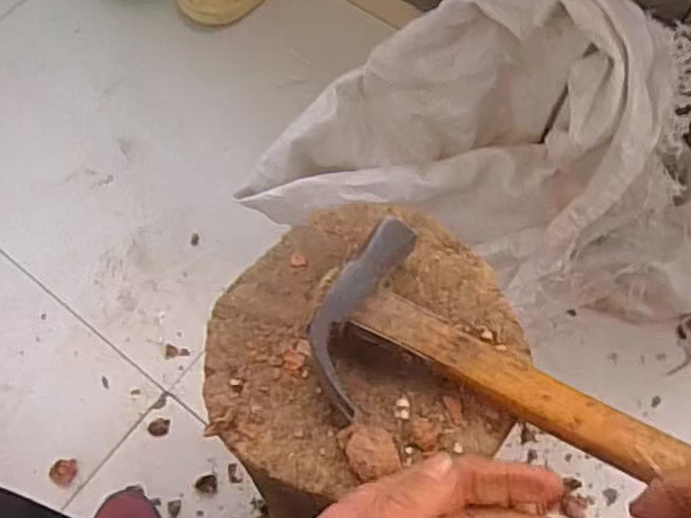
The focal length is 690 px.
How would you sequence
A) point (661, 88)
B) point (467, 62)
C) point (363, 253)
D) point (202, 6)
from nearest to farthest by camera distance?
1. point (363, 253)
2. point (661, 88)
3. point (467, 62)
4. point (202, 6)

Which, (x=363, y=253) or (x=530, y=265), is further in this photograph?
(x=530, y=265)

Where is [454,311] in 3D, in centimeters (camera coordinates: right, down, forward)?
(5.5, 2.6, 35.2)

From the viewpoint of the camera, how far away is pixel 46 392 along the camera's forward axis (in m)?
0.783

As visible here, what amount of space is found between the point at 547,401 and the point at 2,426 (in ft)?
2.190

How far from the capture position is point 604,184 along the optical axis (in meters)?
0.563

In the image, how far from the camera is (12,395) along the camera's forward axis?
2.568 feet

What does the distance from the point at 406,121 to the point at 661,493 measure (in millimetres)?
492

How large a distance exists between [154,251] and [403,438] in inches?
23.69

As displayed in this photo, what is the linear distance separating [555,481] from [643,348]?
1.849ft

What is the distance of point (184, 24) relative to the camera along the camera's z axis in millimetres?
1004

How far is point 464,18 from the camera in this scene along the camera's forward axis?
0.575 metres

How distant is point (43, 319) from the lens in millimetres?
815

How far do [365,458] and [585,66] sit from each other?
1.233 ft

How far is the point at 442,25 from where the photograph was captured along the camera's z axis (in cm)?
59.1

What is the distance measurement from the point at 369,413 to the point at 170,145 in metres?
0.678

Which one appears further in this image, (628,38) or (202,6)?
(202,6)

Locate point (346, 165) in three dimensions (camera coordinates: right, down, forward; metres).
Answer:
(0.001, -0.096, 0.701)

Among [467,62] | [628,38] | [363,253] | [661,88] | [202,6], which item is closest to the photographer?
[363,253]

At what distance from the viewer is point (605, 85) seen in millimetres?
517

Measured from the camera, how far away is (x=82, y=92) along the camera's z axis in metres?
0.955

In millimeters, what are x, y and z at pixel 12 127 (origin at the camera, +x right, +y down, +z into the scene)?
(-464, -184, 941)
